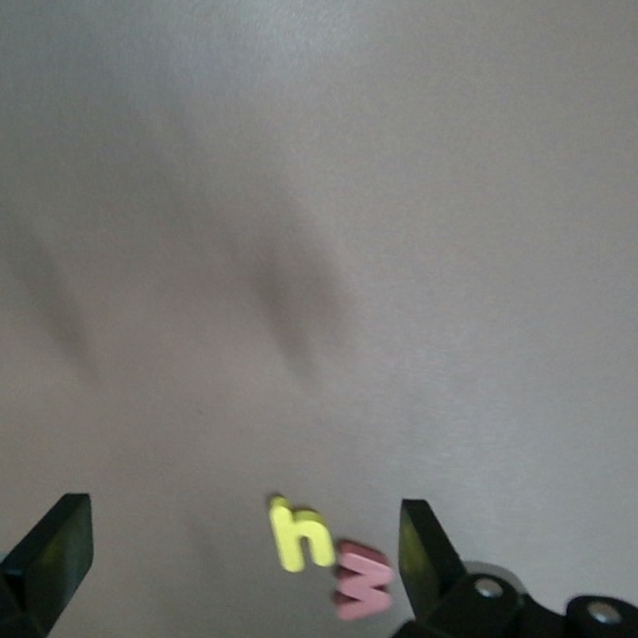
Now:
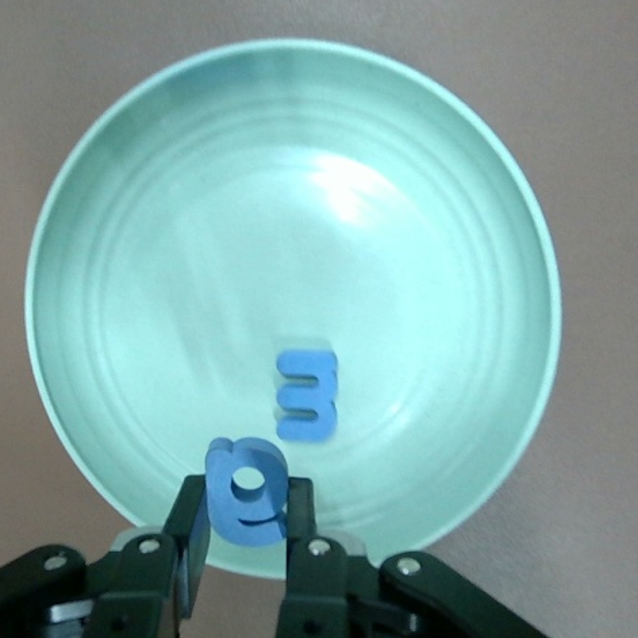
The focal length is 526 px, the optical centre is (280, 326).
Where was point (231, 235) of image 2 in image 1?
out of view
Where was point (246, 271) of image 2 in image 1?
out of view
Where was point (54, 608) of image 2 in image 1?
on the gripper
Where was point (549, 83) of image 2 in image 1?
out of view
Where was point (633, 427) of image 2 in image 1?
out of view
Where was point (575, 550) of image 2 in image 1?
out of view
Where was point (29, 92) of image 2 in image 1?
out of view
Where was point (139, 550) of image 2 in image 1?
on the gripper
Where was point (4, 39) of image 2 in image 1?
out of view
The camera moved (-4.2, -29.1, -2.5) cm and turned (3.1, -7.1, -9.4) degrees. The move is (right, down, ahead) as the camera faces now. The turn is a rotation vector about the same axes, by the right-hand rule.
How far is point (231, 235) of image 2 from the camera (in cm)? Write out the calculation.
Match in image 1: out of view, so can't triangulate
Estimated depth ≈ 21.5 cm
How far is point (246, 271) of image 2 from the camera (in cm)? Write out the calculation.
Match in image 1: out of view, so can't triangulate
Estimated depth ≈ 21.6 cm
